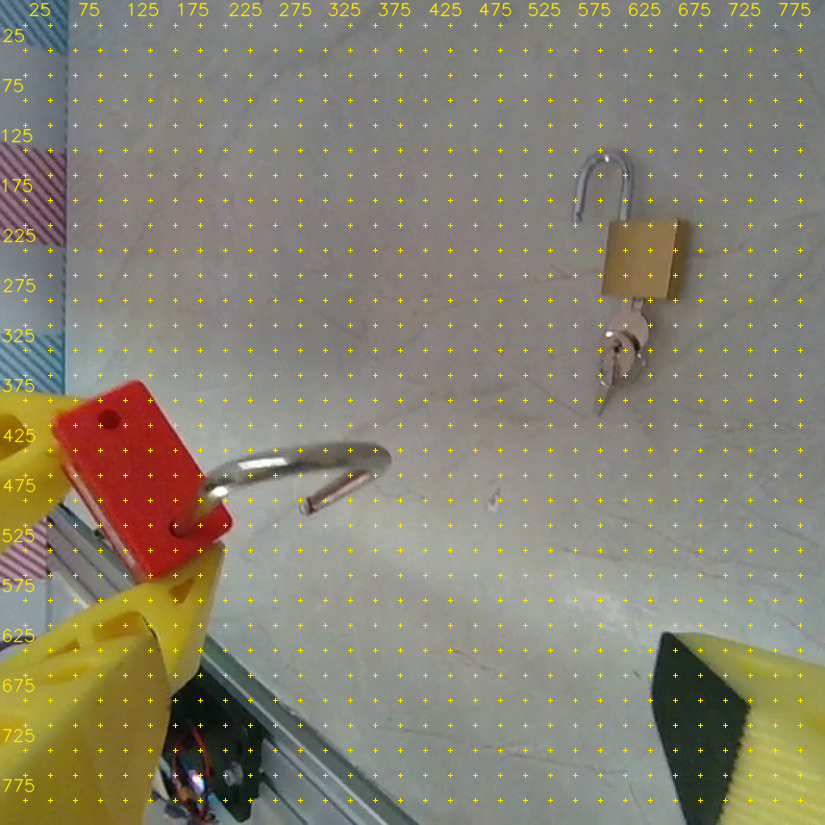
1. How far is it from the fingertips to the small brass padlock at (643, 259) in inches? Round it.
About 6 inches from the small brass padlock at (643, 259).
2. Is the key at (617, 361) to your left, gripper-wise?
no
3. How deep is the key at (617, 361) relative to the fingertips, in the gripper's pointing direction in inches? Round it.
About 6 inches.
